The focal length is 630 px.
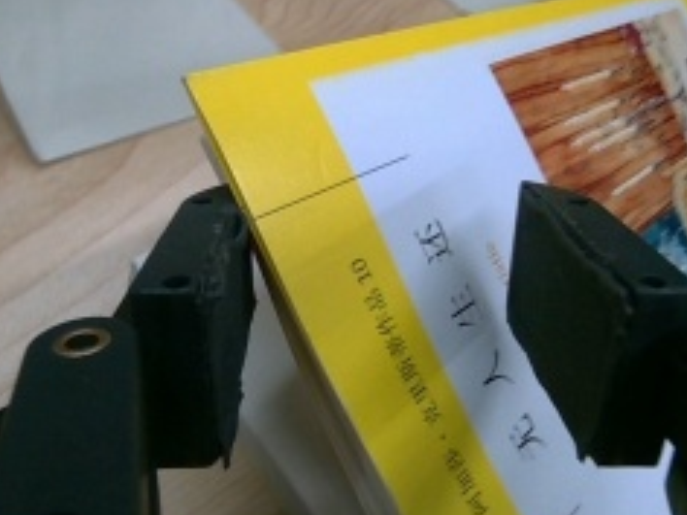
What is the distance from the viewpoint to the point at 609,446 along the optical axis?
7.9 centimetres

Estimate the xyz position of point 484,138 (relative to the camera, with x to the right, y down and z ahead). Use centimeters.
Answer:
(2.9, -2.4, 12.8)

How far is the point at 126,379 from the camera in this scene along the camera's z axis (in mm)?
65

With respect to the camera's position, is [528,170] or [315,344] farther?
[528,170]

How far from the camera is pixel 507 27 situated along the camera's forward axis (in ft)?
0.484

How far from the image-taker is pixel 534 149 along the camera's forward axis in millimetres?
136

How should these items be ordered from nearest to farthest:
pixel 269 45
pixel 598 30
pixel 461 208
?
pixel 461 208 < pixel 598 30 < pixel 269 45

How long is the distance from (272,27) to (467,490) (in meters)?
0.164

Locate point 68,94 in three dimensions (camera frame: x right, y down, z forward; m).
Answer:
(-0.073, -0.043, 0.166)

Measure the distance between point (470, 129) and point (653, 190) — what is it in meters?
0.064

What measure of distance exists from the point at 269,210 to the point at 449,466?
4.8 centimetres

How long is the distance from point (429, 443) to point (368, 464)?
0.033 feet

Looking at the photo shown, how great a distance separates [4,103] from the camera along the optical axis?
0.511 ft

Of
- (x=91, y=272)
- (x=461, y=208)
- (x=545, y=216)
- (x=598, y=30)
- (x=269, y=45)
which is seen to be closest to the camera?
(x=545, y=216)

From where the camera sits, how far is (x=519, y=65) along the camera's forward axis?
144 mm

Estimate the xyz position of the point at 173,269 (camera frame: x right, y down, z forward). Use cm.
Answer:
(-2.1, 0.1, 7.9)

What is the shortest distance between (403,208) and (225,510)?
0.220 feet

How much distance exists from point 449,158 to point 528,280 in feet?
0.104

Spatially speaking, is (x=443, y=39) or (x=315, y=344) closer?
(x=315, y=344)

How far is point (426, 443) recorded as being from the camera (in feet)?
0.314

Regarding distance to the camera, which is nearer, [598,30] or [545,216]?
[545,216]

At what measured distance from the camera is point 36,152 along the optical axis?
0.152 m

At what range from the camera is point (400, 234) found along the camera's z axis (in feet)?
0.349
